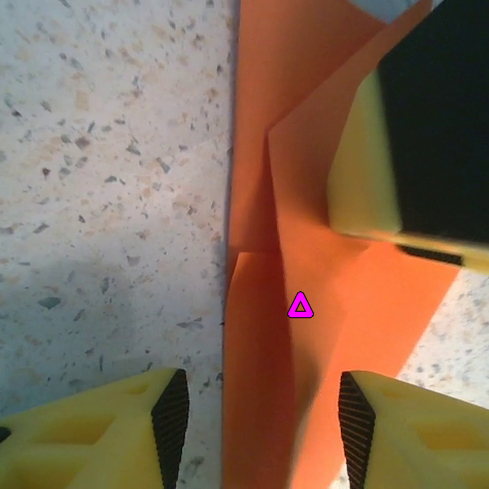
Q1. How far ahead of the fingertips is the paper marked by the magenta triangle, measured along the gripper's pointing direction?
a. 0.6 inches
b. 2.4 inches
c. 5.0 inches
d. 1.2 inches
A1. d.

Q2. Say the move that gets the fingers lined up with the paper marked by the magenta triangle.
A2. 0.4 inches right; 0.1 inches up

